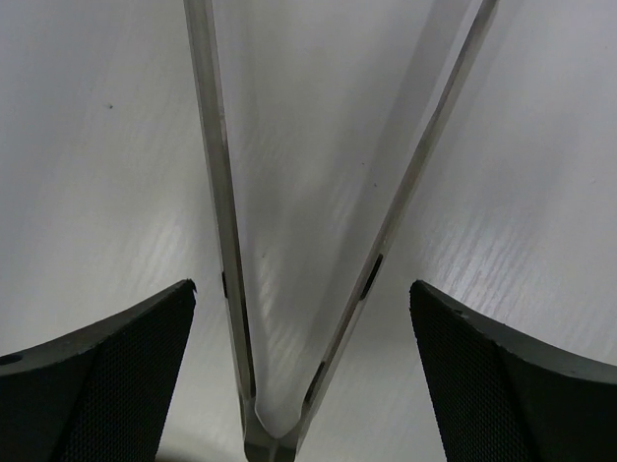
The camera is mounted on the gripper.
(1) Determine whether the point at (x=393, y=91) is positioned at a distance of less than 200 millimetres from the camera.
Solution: Yes.
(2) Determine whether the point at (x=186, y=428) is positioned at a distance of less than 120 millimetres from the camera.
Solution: No.
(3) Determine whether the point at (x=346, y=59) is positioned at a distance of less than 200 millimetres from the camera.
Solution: Yes.
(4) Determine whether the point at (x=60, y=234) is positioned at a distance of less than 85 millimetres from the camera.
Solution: No.
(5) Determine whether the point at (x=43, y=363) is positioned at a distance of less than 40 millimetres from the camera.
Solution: No.
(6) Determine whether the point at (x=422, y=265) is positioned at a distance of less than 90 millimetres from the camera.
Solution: No.
